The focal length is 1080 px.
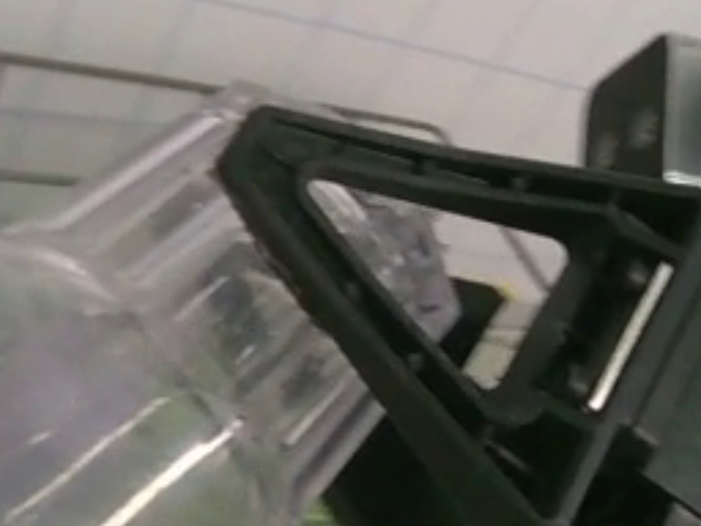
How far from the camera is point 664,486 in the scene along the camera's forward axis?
16.8cm

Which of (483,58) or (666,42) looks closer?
(666,42)

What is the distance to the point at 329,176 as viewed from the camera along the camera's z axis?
0.181 m

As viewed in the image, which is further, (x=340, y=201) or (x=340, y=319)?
(x=340, y=201)

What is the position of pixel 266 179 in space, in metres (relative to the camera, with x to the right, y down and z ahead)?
(-0.014, -0.014, 0.176)

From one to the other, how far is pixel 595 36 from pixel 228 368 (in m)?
0.558

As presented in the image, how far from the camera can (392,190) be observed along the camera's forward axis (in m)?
0.183

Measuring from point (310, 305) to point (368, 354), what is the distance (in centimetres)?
1.3

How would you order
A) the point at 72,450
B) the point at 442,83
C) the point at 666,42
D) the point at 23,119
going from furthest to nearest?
the point at 442,83, the point at 23,119, the point at 666,42, the point at 72,450

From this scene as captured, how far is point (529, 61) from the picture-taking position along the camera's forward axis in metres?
0.672

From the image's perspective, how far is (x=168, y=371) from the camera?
172 millimetres

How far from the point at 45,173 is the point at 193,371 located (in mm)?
416

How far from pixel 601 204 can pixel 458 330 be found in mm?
75

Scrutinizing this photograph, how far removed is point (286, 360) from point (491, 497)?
44 millimetres

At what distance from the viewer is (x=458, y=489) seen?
0.165 metres

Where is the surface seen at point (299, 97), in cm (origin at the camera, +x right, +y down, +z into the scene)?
(-2.9, -9.4, 60.6)

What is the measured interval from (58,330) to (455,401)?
2.48 inches

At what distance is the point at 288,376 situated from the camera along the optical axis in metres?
0.187

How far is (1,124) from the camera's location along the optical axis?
52.7 cm

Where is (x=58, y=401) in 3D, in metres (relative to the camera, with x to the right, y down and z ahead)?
(-0.045, 0.021, 0.164)

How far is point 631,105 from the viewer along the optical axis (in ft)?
0.810

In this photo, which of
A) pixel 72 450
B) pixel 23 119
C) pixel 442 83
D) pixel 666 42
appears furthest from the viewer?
pixel 442 83

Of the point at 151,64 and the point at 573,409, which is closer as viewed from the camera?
the point at 573,409
